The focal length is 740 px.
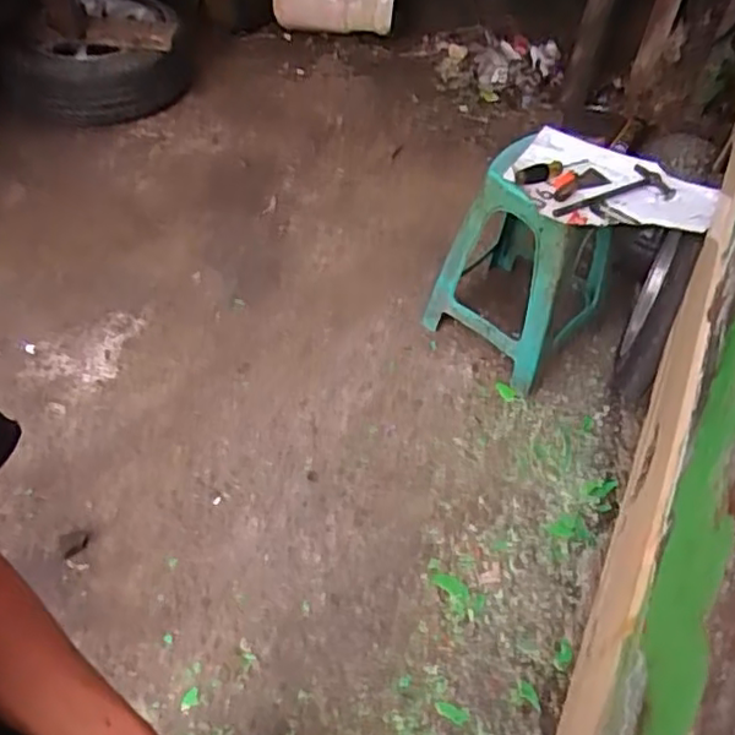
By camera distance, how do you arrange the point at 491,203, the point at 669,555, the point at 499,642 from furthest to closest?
the point at 491,203 > the point at 499,642 > the point at 669,555

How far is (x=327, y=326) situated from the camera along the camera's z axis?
1.77 meters

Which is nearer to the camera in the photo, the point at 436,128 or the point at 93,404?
the point at 93,404

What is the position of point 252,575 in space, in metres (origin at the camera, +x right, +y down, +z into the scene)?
(-0.219, 0.397, 1.419)

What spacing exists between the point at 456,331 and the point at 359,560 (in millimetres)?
619

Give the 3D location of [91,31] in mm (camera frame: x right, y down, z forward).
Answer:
(-855, -1040, 2294)

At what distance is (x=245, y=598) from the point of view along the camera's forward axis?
1.39m

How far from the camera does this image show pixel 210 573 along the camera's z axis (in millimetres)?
1428

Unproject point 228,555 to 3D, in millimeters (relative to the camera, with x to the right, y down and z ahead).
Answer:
(-272, 367, 1448)

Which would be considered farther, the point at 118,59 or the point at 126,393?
the point at 118,59

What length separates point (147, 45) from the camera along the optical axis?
2241 mm

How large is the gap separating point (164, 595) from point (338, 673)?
13.96 inches

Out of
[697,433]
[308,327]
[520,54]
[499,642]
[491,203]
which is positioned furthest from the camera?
[520,54]

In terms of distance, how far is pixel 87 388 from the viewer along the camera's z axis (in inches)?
64.75

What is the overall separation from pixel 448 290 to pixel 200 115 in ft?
3.74

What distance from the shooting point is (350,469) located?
154.9cm

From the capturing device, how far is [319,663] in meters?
1.32

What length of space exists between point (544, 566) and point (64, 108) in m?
1.95

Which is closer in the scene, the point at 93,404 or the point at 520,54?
the point at 93,404

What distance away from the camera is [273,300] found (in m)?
1.87

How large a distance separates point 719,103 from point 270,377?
1.58 m

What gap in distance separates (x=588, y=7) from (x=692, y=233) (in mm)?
1302

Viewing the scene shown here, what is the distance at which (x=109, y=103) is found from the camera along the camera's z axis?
2267 millimetres
